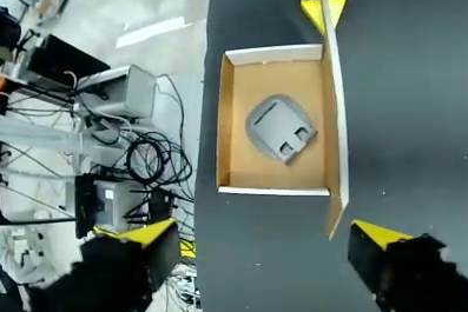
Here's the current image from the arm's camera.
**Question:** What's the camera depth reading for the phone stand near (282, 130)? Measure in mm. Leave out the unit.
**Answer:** 332

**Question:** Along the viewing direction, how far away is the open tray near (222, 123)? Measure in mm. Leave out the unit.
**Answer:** 344

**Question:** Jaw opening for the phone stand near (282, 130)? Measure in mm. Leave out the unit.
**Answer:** 88

